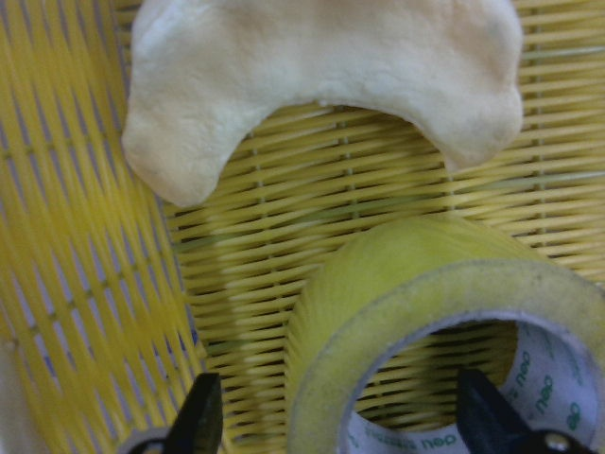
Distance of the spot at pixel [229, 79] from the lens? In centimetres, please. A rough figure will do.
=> ~12 centimeters
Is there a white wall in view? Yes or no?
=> no
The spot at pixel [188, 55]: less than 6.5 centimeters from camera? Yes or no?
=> no
